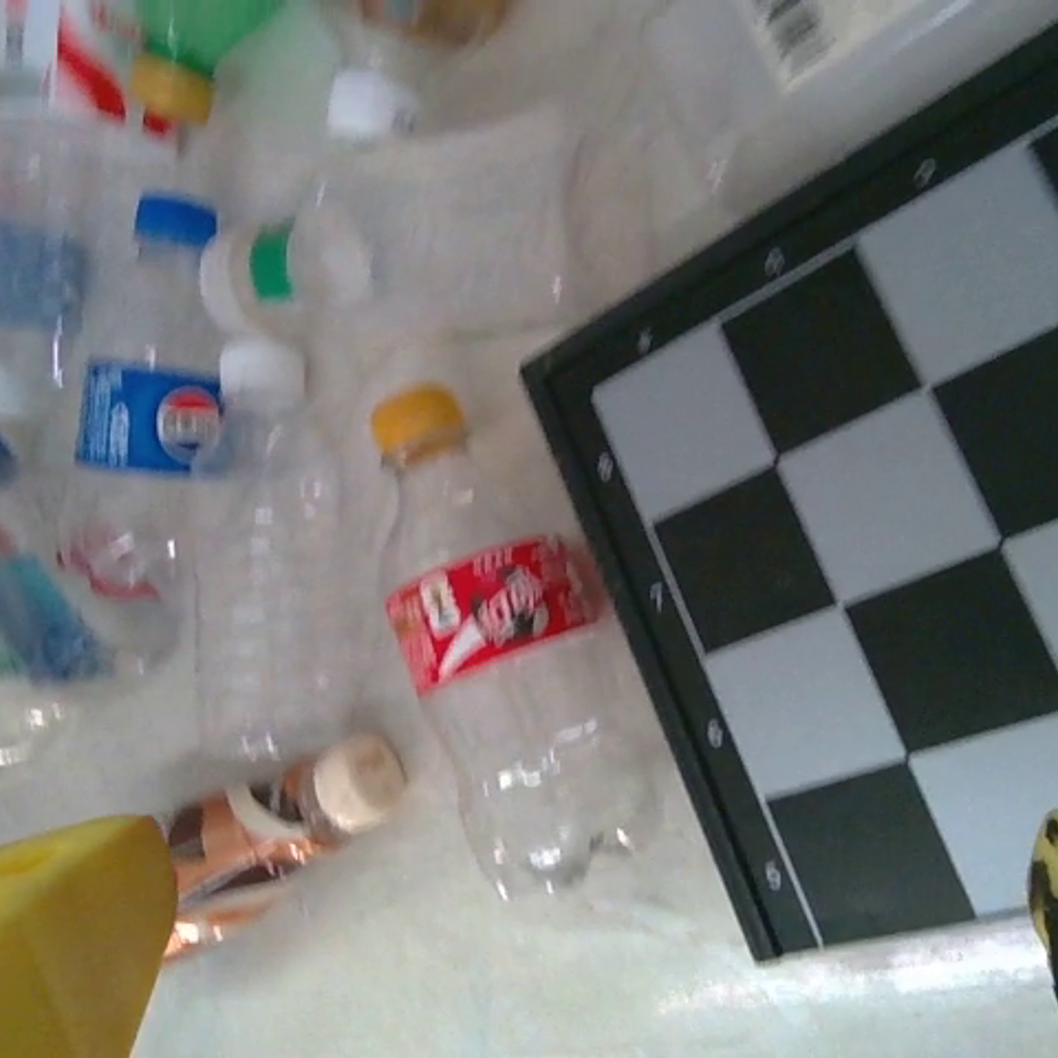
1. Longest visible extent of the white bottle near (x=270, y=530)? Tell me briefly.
0.16m end to end.
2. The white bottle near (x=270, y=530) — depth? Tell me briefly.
It's 0.35m away.
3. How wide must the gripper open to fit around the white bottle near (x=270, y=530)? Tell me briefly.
0.06m, roughly.
